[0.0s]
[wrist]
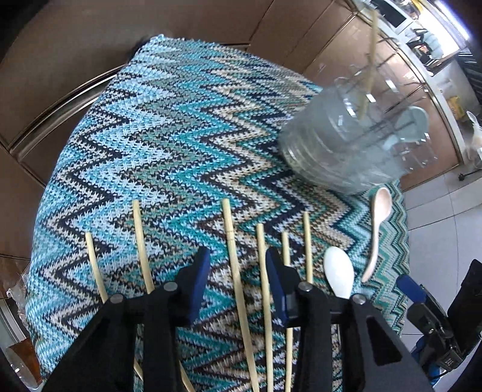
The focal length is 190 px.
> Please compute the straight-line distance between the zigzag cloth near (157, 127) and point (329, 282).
224 millimetres
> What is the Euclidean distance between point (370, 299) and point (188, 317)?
247 millimetres
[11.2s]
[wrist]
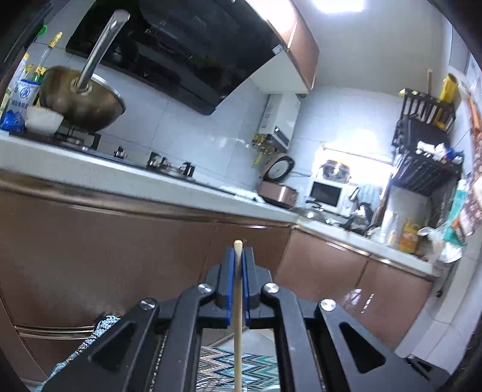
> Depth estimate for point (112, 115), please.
375 millimetres
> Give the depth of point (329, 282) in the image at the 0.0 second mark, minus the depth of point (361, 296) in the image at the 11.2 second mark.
-515 millimetres
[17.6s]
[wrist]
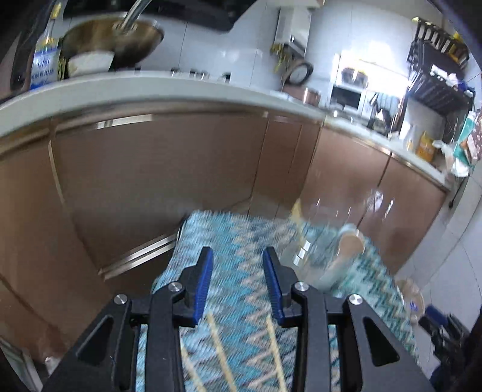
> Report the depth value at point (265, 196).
784 millimetres
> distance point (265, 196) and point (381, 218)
742 millimetres
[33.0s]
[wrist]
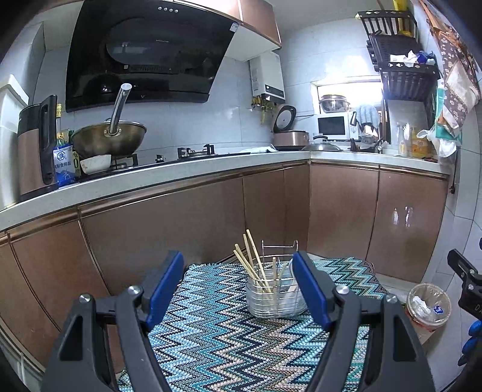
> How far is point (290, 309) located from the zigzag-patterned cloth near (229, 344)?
151 millimetres
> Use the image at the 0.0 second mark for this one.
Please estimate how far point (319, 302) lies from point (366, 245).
194 millimetres
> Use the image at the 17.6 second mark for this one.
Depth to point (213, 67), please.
840 millimetres
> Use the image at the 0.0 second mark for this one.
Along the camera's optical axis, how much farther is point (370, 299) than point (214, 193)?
31 millimetres
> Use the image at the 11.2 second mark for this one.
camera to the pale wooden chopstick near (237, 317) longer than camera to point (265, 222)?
nope
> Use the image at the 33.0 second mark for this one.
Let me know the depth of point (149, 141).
928 millimetres
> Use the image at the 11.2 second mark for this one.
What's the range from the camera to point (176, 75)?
666 millimetres
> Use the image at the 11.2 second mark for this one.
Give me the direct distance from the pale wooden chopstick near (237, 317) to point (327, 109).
1855 millimetres
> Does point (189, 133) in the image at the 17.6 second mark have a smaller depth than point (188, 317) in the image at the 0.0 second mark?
nope
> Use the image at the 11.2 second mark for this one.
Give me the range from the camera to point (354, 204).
1055 millimetres
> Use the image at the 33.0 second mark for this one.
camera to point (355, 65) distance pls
1010 millimetres
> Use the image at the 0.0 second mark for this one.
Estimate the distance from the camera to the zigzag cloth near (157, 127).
146 millimetres
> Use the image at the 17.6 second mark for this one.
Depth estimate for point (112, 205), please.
291 millimetres
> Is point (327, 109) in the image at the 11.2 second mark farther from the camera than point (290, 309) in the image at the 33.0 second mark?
yep
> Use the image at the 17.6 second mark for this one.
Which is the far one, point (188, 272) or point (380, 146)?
point (380, 146)
